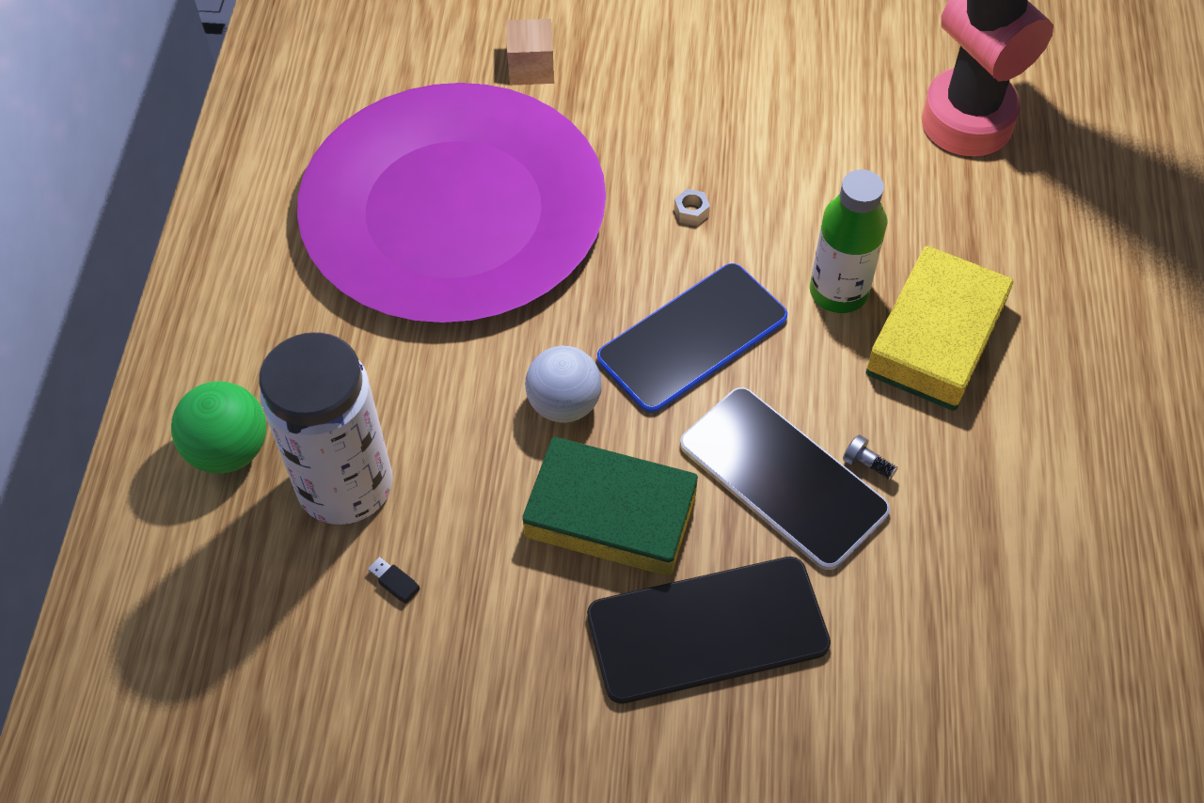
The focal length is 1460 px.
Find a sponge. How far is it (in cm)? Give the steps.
Pixel: (939, 327)
Edges: (894, 305), (984, 347)
Span in pixels = √((984 − 894)² + (347 − 305)²) = 99 px
Real span ≈ 7.4 cm
Distance = focal length × real span ÷ span in pixels = 1460 × 7.4 ÷ 99 = 109.1 cm
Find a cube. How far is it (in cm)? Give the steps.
Pixel: (530, 52)
Edges: (528, 20), (531, 84)
Span in pixels = √((531 − 528)² + (84 − 20)²) = 64 px
Real span ≈ 5.4 cm
Distance = focal length × real span ÷ span in pixels = 1460 × 5.4 ÷ 64 = 123.2 cm
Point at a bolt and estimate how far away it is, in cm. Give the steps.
Pixel: (867, 457)
Edges: (848, 445), (894, 473)
Span in pixels = √((894 − 848)² + (473 − 445)²) = 54 px
Real span ≈ 3.8 cm
Distance = focal length × real span ÷ span in pixels = 1460 × 3.8 ÷ 54 = 102.7 cm
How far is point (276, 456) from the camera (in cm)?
107.7
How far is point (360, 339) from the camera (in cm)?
113.2
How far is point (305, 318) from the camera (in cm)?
114.3
